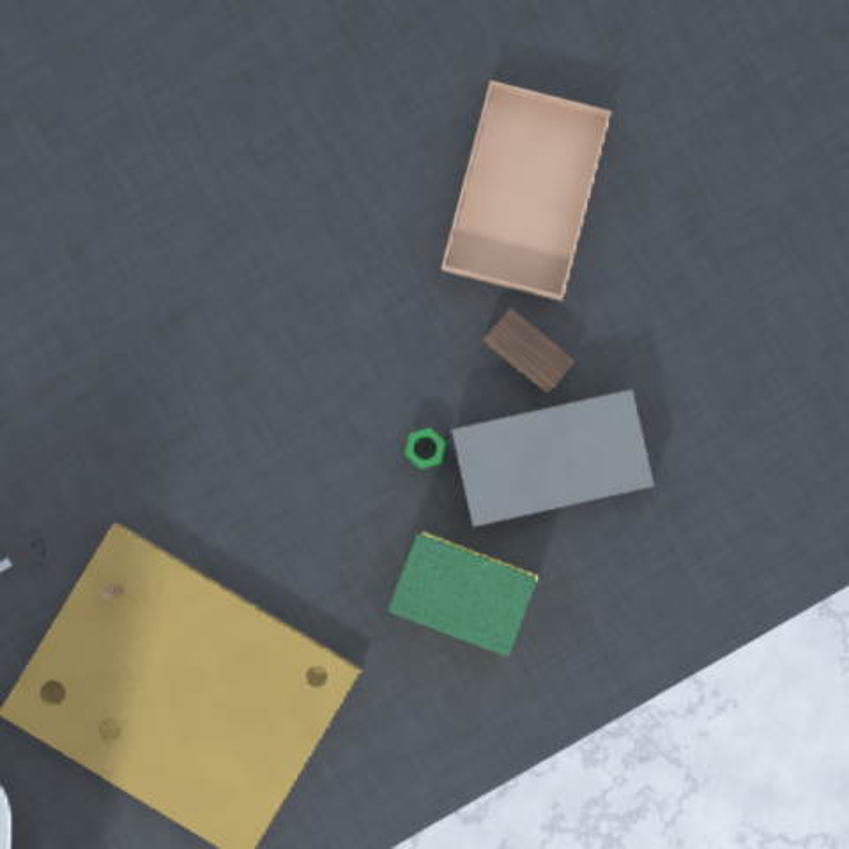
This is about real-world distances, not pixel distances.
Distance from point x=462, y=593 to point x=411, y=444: 11.1 centimeters
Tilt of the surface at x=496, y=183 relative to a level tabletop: 0 deg
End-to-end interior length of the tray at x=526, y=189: 13.3 centimeters
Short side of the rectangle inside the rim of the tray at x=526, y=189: 8.4 centimeters
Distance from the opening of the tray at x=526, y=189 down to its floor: 1.5 centimeters
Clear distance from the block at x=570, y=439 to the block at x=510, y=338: 1.0 centimeters
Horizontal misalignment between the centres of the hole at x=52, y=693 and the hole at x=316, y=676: 18.4 centimeters
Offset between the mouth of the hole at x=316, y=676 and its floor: 0.6 centimeters
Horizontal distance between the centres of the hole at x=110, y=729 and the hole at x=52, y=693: 4.8 centimeters
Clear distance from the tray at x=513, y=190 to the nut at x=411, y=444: 11.1 centimeters
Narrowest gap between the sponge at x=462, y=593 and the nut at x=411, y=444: 4.5 centimeters
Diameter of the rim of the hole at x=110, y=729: 1.5 centimeters
